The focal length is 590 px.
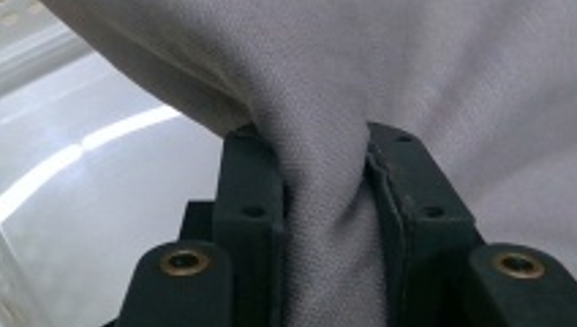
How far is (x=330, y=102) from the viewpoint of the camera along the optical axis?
0.299 ft

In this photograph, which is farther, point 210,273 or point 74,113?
point 74,113

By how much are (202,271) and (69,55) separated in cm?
28.3

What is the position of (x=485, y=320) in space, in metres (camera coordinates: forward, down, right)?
(0.066, 0.017, 0.022)

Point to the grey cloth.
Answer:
(510, 23)

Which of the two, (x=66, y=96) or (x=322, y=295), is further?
(x=66, y=96)

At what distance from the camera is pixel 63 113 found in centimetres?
31.0

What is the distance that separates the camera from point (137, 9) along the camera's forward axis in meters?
0.09

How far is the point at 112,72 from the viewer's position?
325mm

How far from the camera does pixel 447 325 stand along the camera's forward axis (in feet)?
0.26

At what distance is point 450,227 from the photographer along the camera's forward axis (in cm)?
7.6

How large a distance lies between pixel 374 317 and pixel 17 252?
0.793 feet

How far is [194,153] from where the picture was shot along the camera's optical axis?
0.32 m

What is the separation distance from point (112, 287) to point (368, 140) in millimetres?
218

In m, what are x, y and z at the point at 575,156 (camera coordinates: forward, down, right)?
(0.155, -0.002, 0.074)

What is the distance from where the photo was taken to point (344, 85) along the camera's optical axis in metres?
0.10

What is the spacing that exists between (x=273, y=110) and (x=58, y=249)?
233 mm

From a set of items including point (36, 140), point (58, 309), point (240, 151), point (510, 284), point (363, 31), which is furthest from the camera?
point (36, 140)
